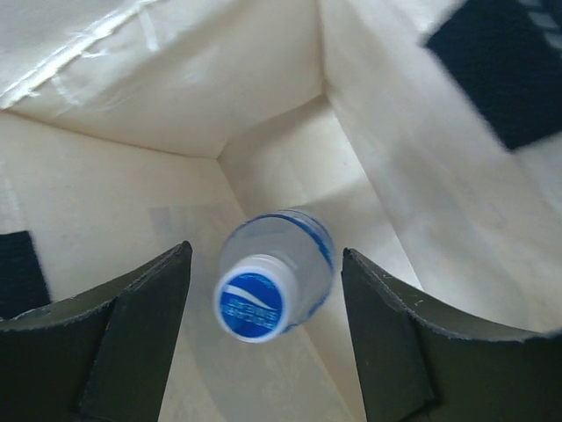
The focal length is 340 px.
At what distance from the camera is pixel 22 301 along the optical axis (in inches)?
4.35

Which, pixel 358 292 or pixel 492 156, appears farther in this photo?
pixel 358 292

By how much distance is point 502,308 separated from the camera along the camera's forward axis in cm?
18.1

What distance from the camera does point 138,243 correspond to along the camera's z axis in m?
0.176

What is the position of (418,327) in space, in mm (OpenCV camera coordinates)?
(29, 24, 72)

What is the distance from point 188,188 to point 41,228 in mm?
136

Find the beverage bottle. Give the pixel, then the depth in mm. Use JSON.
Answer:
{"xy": [263, 294], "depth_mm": 127}

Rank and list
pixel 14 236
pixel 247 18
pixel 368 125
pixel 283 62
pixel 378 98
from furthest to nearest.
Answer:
pixel 368 125, pixel 283 62, pixel 378 98, pixel 247 18, pixel 14 236

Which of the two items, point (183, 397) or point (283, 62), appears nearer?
point (183, 397)

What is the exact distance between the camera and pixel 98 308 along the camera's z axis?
7.9 centimetres

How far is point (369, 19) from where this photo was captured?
0.110 metres

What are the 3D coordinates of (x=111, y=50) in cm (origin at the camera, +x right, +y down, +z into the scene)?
(-5.6, -5.5, 11.4)

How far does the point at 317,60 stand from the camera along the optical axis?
22.7cm

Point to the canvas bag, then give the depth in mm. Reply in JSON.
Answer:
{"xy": [421, 176], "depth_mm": 184}

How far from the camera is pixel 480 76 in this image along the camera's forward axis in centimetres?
7.9

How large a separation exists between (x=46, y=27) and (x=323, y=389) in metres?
0.313

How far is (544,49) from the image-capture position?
6.5cm

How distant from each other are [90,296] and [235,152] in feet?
0.823

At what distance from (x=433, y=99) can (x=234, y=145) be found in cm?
23.5
